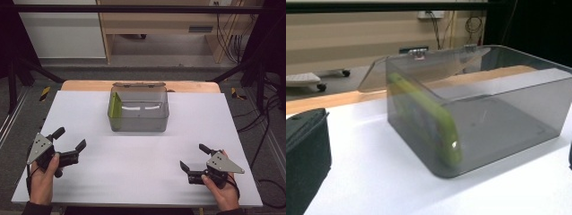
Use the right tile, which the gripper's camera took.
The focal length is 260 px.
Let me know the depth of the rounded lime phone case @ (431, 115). 27 centimeters
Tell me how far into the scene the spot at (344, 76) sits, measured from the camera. 223 centimeters
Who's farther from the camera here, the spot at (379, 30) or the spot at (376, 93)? the spot at (379, 30)
